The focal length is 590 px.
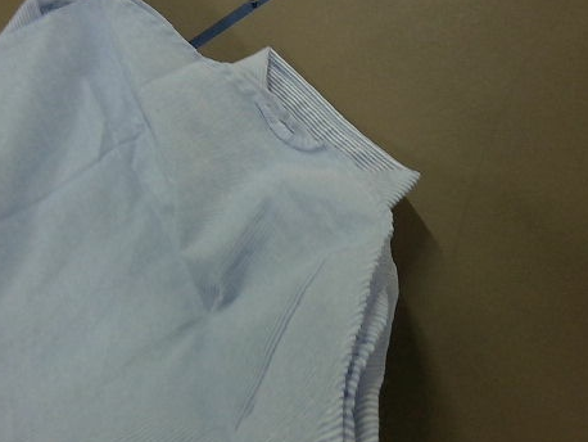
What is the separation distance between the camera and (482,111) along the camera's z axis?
1.205 feet

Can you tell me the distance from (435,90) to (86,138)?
24.7 cm

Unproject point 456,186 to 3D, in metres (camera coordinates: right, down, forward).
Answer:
(0.099, -0.021, 0.362)

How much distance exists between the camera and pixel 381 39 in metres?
0.398

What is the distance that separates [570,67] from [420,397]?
217mm

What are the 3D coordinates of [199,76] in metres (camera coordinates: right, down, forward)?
(-0.065, -0.099, 0.403)

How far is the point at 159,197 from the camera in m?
0.393

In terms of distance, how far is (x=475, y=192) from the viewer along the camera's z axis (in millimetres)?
358

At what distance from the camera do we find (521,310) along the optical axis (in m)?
0.336

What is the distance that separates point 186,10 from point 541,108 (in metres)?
0.270

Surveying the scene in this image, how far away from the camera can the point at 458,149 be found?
14.42 inches

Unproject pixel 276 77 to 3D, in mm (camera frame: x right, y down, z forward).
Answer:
(-12, -99, 407)

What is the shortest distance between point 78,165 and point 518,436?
32.7cm

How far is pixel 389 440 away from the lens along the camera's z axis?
34.5 centimetres

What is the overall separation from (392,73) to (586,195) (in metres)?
0.142

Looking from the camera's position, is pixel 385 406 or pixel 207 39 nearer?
pixel 385 406

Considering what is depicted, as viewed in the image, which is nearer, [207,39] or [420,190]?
[420,190]

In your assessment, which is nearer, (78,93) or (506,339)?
(506,339)

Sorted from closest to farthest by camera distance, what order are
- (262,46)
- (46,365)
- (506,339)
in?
(506,339) < (46,365) < (262,46)

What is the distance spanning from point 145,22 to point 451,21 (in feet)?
0.723

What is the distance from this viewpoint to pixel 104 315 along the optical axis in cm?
38.0

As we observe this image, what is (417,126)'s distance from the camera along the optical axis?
1.238ft

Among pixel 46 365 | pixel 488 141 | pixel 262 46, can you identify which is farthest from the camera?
pixel 262 46
